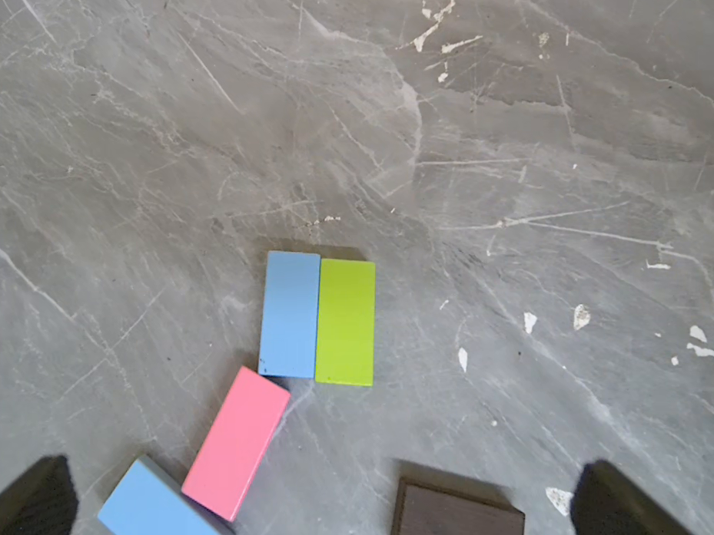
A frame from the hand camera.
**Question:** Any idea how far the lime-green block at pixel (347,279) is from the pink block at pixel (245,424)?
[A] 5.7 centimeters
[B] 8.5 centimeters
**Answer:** B

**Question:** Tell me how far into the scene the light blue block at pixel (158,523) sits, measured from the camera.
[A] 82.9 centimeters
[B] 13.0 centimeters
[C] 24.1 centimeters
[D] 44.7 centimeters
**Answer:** C

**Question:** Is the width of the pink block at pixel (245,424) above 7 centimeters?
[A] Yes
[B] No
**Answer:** B

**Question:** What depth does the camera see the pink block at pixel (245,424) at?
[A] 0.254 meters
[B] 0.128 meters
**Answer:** A

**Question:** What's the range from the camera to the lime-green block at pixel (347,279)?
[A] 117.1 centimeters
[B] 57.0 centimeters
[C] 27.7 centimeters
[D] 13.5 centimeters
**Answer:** C

